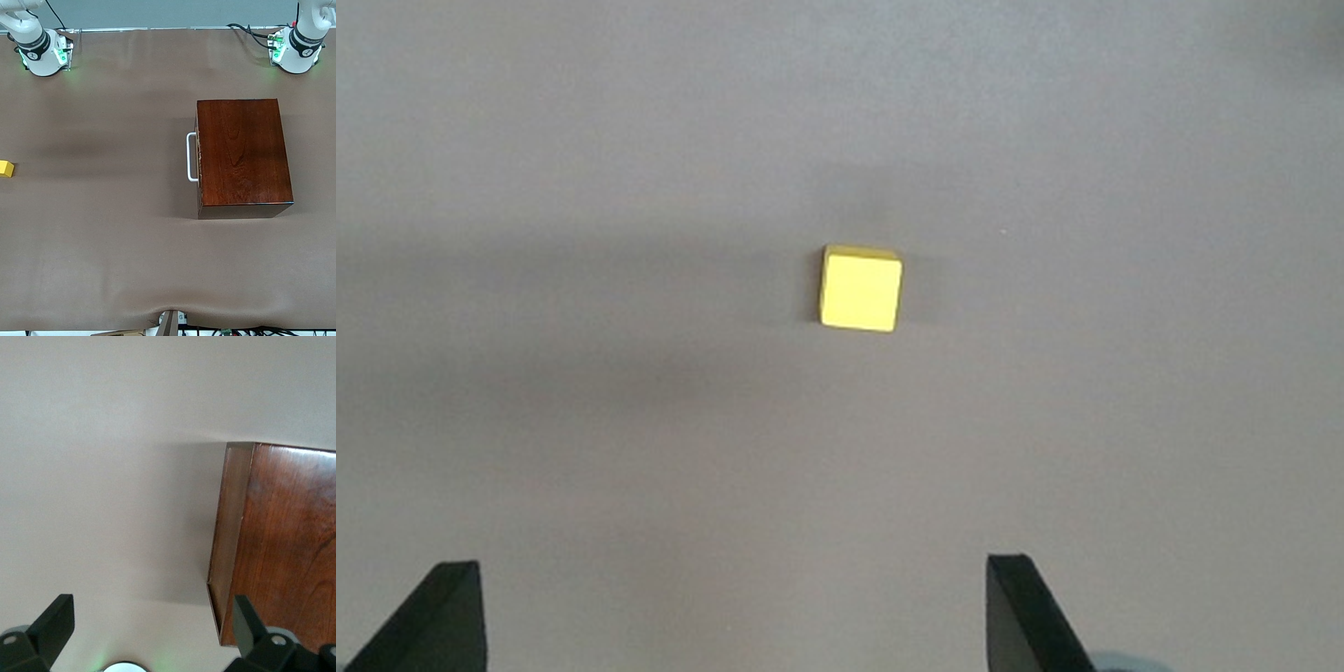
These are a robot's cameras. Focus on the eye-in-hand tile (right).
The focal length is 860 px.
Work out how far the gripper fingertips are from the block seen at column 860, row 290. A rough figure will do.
0.42 m
